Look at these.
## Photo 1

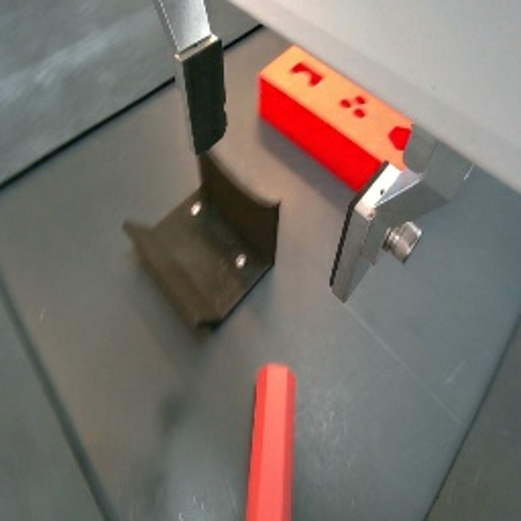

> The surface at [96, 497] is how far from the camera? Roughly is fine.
25 centimetres
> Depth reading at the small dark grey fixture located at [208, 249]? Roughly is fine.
35 centimetres
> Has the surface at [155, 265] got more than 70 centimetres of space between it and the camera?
no
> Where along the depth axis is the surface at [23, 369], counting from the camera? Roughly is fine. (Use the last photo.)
28 centimetres
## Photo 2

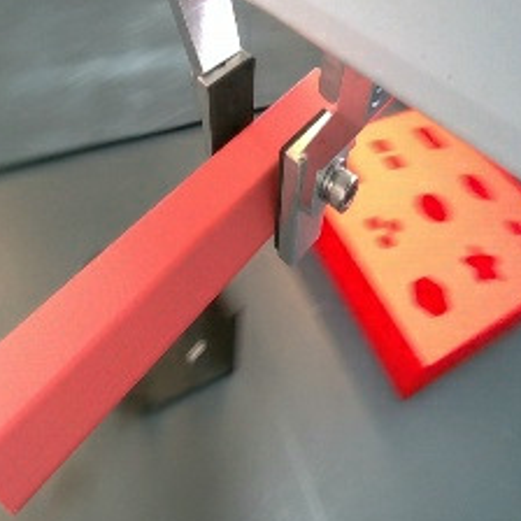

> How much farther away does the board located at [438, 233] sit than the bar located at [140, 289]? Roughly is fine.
27 centimetres
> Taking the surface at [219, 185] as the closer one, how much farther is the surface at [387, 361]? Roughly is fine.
21 centimetres
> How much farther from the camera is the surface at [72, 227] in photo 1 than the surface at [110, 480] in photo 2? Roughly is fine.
9 centimetres
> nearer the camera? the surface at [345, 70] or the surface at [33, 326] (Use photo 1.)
the surface at [345, 70]
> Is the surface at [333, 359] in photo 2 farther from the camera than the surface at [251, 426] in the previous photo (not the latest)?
yes
